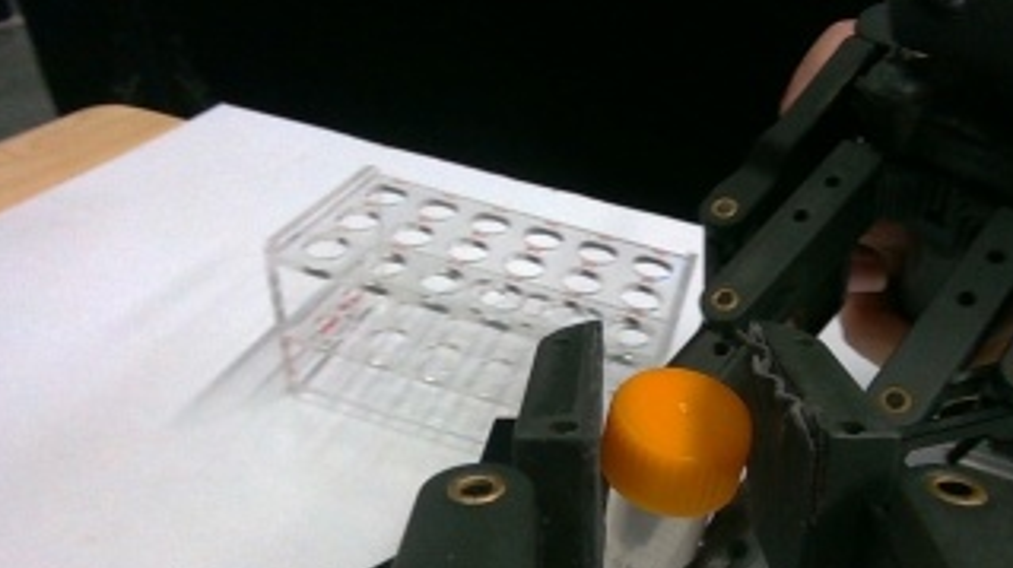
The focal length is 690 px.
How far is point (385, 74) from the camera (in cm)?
102.6
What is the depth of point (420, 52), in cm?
97.4
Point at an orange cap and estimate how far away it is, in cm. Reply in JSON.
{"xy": [677, 426], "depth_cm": 9.8}
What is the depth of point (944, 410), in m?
0.12
